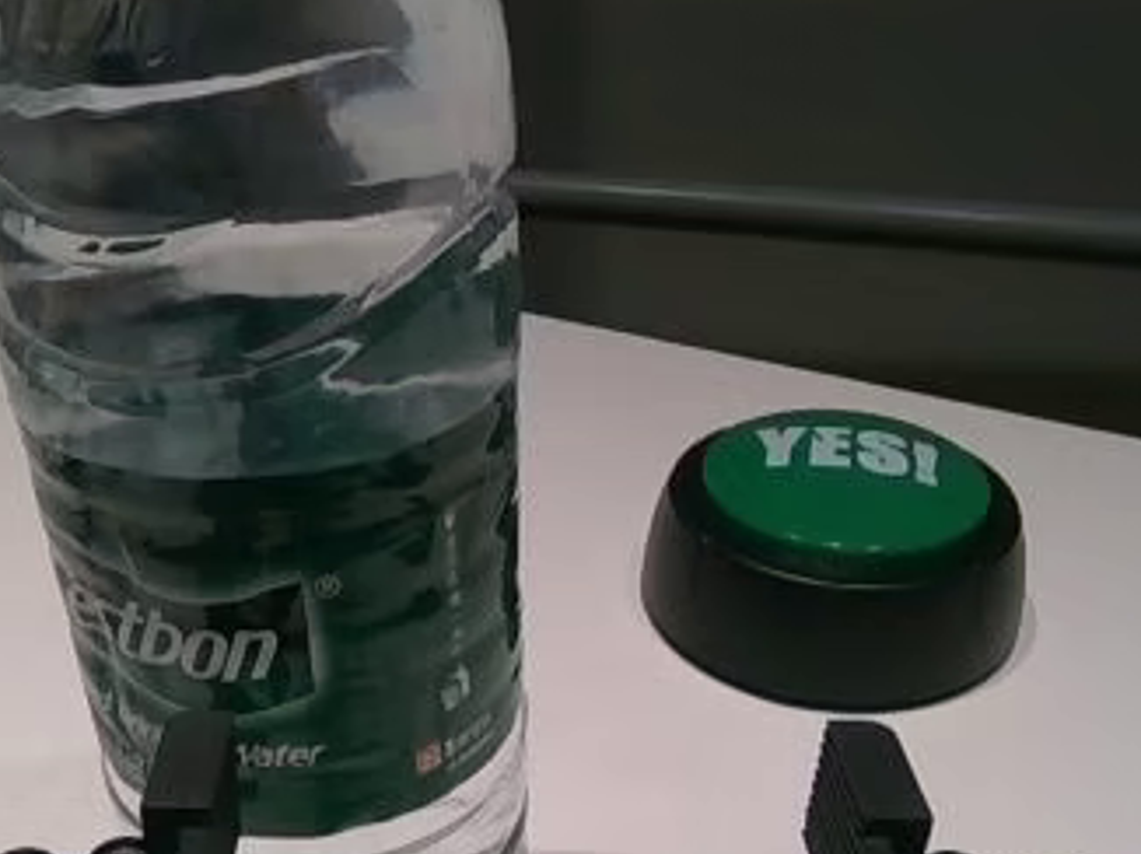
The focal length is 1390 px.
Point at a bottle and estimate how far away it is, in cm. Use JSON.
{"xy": [229, 26], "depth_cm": 12.7}
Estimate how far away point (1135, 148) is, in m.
0.703
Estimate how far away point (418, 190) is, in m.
0.142
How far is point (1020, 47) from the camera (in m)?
0.704
